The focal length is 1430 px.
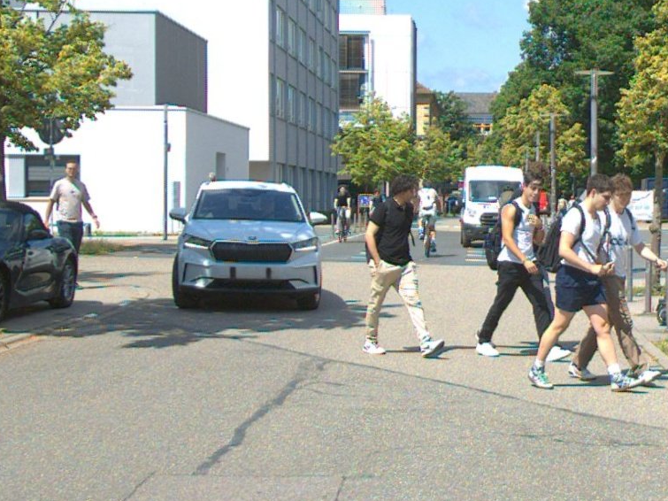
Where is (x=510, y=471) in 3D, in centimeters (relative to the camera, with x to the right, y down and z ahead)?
(104, 125, 841)

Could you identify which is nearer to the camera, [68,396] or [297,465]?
[297,465]

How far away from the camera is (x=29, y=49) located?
35017 mm

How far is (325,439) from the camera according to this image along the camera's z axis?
30.8 ft

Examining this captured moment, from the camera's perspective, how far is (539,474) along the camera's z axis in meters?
8.19

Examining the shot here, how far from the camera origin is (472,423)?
1008 cm

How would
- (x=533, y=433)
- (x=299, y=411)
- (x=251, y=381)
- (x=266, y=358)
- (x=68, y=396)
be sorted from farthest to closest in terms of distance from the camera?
1. (x=266, y=358)
2. (x=251, y=381)
3. (x=68, y=396)
4. (x=299, y=411)
5. (x=533, y=433)

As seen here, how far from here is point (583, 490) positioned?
308 inches

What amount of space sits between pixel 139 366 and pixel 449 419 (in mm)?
4015

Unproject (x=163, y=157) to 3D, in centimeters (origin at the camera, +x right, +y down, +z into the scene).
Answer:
(-624, -328, 5409)

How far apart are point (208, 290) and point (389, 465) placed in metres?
10.2

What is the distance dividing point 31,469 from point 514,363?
21.6 feet

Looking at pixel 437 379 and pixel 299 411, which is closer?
pixel 299 411

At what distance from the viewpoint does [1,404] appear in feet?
36.0

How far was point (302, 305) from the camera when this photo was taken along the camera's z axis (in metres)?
19.0

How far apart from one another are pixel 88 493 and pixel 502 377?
18.6 ft

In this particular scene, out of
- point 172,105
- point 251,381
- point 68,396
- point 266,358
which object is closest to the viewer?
point 68,396

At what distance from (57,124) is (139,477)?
2646cm

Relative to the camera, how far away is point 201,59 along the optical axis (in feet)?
212

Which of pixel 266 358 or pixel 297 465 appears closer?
pixel 297 465

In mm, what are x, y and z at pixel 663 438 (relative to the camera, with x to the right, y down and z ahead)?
(2190, 1208, 9405)

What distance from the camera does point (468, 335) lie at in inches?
662

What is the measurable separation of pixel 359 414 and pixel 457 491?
2850 millimetres
